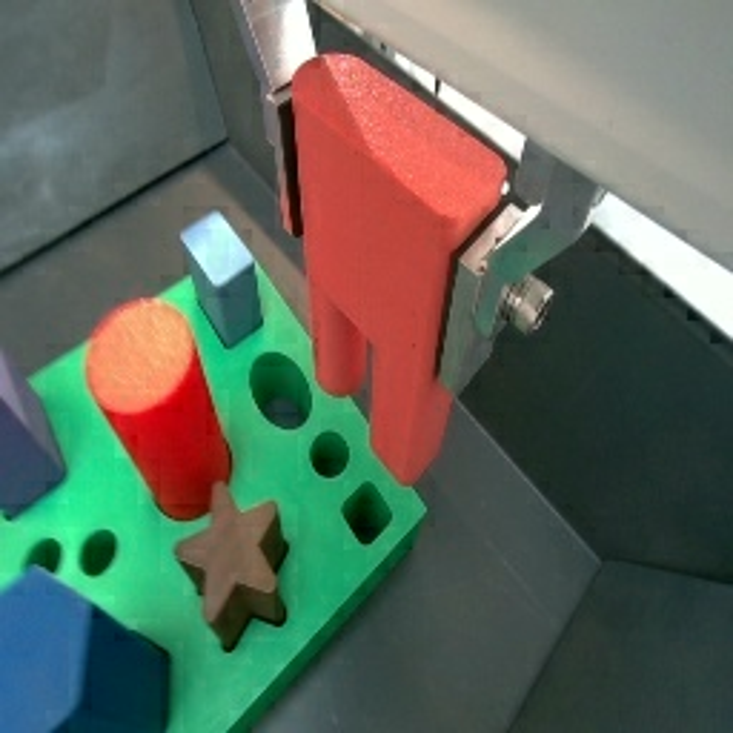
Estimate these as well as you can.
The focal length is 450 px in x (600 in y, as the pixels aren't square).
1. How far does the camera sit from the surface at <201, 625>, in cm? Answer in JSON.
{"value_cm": 25.4}
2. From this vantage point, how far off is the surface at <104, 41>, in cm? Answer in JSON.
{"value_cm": 44.7}
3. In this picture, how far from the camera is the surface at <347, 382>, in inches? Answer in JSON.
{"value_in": 7.6}
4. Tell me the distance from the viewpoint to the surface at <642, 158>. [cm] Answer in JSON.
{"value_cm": 6.2}
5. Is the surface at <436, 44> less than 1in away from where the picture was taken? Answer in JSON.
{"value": false}
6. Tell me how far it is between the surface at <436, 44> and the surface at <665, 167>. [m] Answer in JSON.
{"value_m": 0.041}
